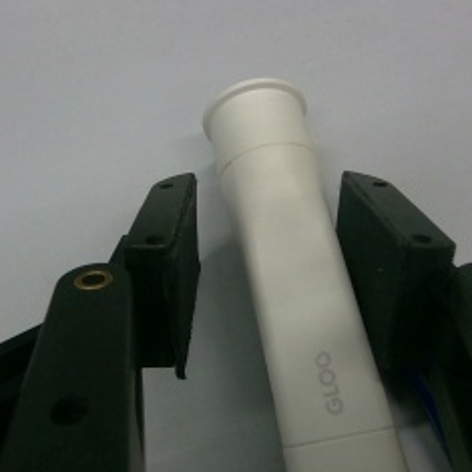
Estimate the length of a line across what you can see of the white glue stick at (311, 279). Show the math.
Real size ≈ 1.8 cm
Edge pixels: (254, 296), (347, 270)
Apparent size = √((347 - 254)² + (296 - 270)²) = 97 px
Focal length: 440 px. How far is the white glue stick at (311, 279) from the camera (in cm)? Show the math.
Depth = focal length · real size / apparent size = 440 · 1.8 / 97 = 8.2 cm
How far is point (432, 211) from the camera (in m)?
0.112
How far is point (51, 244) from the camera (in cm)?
11.8
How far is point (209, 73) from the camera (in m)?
0.142
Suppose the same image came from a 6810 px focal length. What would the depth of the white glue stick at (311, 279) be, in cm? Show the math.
Depth = focal length · real size / apparent size = 6810 · 1.8 / 97 = 126.4 cm
